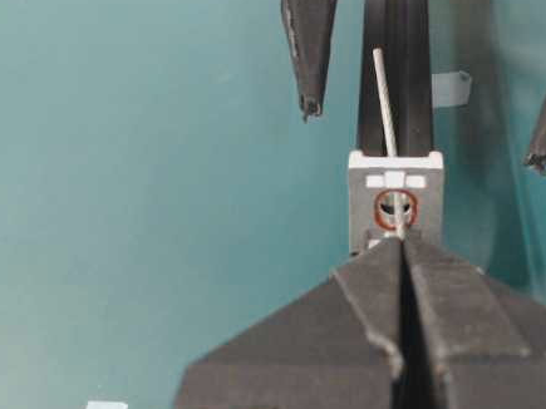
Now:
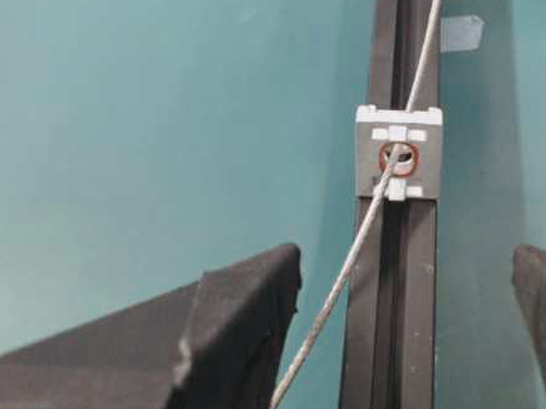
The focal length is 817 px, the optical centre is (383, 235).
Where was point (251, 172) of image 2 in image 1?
[231, 236]
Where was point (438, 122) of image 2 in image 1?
[438, 165]
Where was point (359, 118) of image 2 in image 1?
[352, 164]
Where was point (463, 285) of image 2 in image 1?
hidden
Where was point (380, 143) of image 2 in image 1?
[376, 192]
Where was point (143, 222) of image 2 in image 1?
[112, 293]
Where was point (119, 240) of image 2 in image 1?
[86, 312]
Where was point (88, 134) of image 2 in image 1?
[53, 200]
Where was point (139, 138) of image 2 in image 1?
[109, 203]
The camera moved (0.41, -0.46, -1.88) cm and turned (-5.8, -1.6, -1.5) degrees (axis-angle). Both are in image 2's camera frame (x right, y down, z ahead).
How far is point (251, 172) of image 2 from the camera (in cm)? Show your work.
In image 1: (231, 236)
Lens distortion: small
Without the rotation = (231, 236) rotated by (5.8, 1.6, 1.5) degrees = (255, 150)
Shift in y = 150 − 172 = -22 px
Pixels from centre = 150 − 235 = -85 px
Depth = (focal length × move down − pixels from centre × move ahead) / shift = (817 × (-0.46) − (-85) × (-1.88)) / (-22) = (-375.82 − 159.8) / (-22) = -535.62 / (-22) = 24.3 cm
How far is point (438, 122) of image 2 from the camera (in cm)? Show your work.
In image 1: (438, 165)
Lens distortion: small
Without the rotation = (438, 165) rotated by (5.8, 1.6, 1.5) degrees = (465, 82)
Shift in y = 82 − 122 = -40 px
Pixels from centre = 82 − 235 = -153 px
Depth = (focal length × move down − pixels from centre × move ahead) / shift = (817 × (-0.46) − (-153) × (-1.88)) / (-40) = (-375.82 − 287.64) / (-40) = -663.46 / (-40) = 16.6 cm
